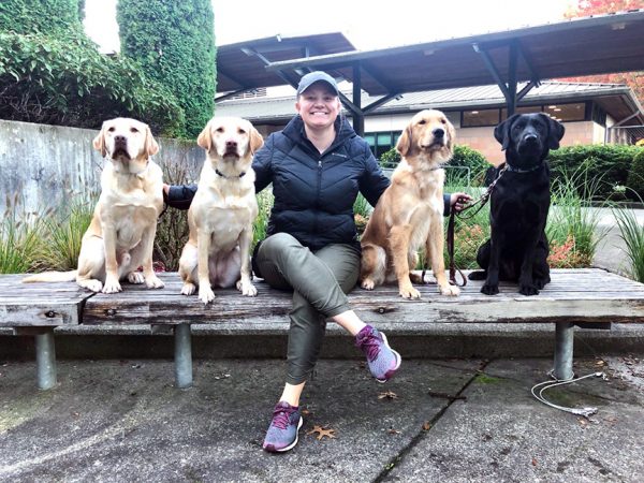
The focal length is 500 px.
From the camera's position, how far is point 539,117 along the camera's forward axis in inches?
108

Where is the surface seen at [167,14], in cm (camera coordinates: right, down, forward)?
(-219, -322, 704)

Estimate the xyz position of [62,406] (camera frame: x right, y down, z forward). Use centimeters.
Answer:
(-145, 92, 278)

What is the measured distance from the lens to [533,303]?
261 centimetres

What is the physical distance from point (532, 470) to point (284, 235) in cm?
159

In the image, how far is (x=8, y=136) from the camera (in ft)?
15.4

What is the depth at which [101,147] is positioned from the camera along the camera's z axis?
2805 millimetres

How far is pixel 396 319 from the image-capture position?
2.59 m

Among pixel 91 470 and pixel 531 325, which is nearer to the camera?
pixel 91 470

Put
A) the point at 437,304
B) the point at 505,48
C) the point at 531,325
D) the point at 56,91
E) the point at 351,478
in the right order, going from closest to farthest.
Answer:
the point at 351,478 → the point at 437,304 → the point at 531,325 → the point at 56,91 → the point at 505,48

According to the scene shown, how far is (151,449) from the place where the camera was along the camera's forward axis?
90.8 inches

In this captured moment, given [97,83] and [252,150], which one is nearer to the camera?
[252,150]

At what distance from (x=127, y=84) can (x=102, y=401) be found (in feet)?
14.2

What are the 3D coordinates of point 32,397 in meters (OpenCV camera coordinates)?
(-1.68, 0.91, 2.88)

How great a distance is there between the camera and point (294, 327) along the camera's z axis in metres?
2.43

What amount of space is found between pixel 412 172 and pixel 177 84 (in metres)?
5.49

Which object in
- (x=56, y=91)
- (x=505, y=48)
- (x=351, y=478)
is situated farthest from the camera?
(x=505, y=48)

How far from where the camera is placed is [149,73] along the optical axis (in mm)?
7086

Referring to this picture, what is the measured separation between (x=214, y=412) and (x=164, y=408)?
29 centimetres

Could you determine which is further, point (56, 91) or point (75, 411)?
point (56, 91)

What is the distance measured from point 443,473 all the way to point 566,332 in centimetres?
132

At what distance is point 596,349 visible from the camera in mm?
3449

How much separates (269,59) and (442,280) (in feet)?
34.5
